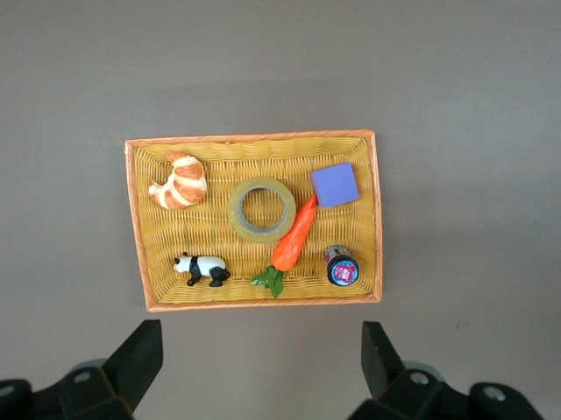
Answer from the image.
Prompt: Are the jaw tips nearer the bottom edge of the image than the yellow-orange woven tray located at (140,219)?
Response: Yes

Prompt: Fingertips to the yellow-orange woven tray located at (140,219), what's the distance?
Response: Roughly 44.9 centimetres

